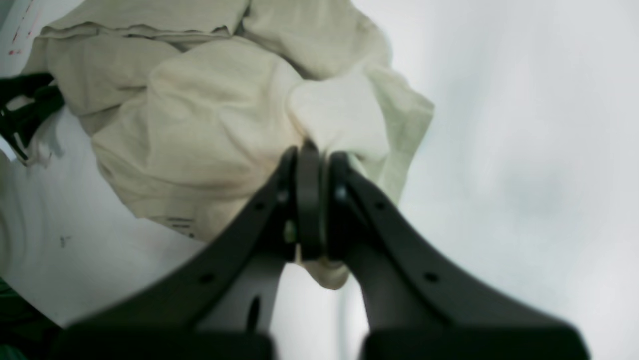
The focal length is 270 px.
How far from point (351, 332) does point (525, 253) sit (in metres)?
0.143

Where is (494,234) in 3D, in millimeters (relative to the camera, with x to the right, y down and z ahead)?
(129, 40, 201)

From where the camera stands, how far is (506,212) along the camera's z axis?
20.1cm

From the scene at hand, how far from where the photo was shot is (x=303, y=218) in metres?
0.093

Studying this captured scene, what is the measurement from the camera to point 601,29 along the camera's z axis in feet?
0.654

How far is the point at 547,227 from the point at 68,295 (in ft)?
1.579

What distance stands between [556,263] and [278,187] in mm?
210

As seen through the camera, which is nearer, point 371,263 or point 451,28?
point 371,263

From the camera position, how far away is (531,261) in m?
0.192

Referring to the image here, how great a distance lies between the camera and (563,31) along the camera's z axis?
0.678ft

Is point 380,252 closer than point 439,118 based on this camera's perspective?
Yes

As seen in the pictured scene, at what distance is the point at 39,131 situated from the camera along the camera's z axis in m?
0.364

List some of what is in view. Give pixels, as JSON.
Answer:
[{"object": "t-shirt", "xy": [209, 125]}, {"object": "small printed label", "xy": [179, 223]}]

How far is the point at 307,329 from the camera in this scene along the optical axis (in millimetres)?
231

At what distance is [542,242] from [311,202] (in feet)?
0.630

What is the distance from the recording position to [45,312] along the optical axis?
320 mm

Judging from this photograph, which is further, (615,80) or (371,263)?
(615,80)

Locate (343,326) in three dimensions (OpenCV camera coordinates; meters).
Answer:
(0.019, 0.119, 0.223)
